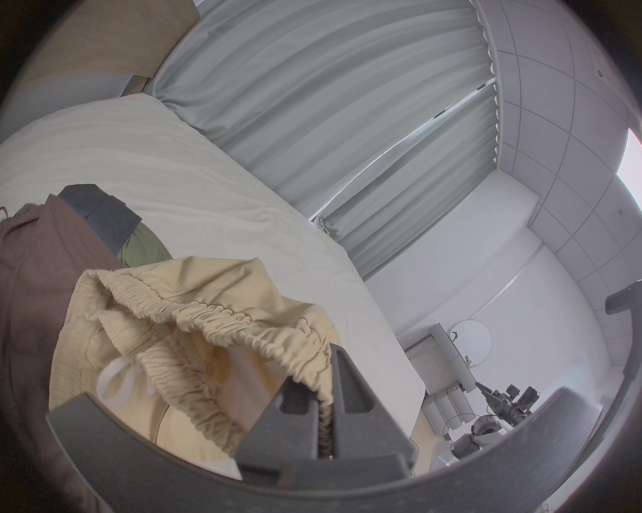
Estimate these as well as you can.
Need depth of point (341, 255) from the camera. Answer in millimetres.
Approximately 1510 millimetres.
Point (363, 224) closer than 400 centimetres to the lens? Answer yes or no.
Yes.
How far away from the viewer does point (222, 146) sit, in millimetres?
The depth is 818 millimetres.
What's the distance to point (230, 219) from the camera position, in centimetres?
The camera is 47.7 centimetres from point (230, 219).
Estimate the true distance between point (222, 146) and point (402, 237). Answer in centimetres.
I get 198.2 centimetres.
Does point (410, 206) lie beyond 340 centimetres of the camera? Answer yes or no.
No.
